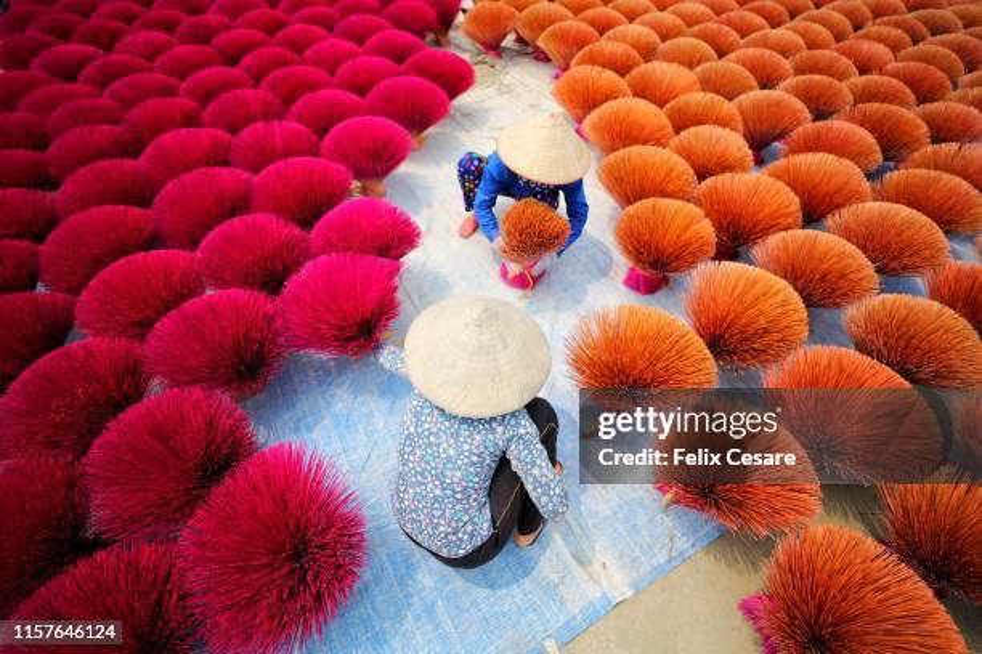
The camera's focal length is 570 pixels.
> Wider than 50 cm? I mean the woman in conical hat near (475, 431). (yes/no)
No.
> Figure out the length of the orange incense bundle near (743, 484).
Around 49.6 cm, longest side.
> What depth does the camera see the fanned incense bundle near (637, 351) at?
The depth is 194.4 cm.
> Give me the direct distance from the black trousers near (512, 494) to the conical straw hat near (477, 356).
It comes to 48.8 cm.
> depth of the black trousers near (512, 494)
168.7 cm, roughly.
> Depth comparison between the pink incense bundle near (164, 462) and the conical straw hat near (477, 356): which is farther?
Looks like the pink incense bundle.
